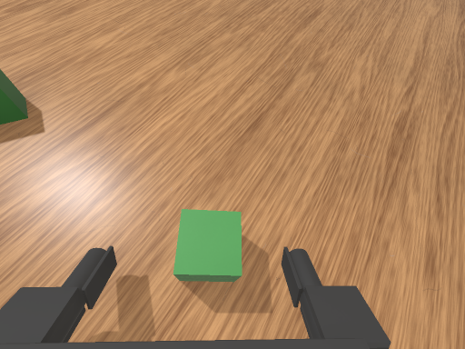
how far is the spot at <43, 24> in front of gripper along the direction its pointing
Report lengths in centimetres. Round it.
Still 18 centimetres.
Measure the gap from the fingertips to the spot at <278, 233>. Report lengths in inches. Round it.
My estimate: 2 inches.
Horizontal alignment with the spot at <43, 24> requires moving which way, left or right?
Left.
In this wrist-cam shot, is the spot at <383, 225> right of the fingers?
Yes.
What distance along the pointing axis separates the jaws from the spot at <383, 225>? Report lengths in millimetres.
About 34 millimetres.
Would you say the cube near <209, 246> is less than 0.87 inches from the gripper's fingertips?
Yes.
